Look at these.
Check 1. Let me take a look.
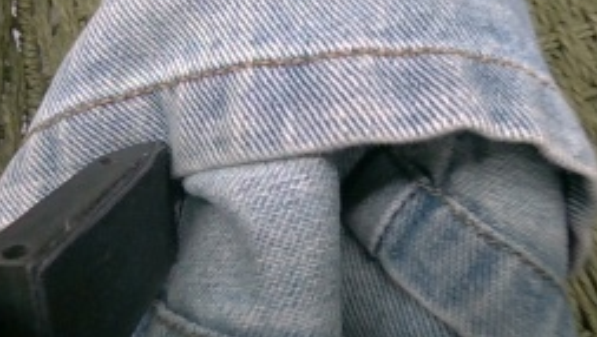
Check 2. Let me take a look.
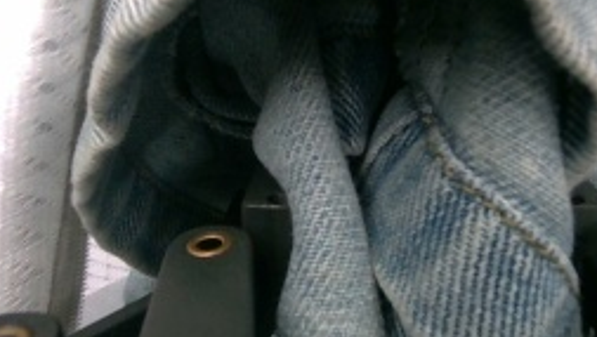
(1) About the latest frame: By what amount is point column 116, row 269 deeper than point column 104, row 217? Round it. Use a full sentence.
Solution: The camera's distance to point column 116, row 269 is greater than its distance to point column 104, row 217 by 10 cm.
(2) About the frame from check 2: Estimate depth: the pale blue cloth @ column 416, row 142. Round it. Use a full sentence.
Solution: The depth of the pale blue cloth @ column 416, row 142 is 7 cm.
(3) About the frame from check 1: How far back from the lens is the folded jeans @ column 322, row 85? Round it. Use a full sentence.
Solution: The folded jeans @ column 322, row 85 appear at a camera distance of 9 cm.
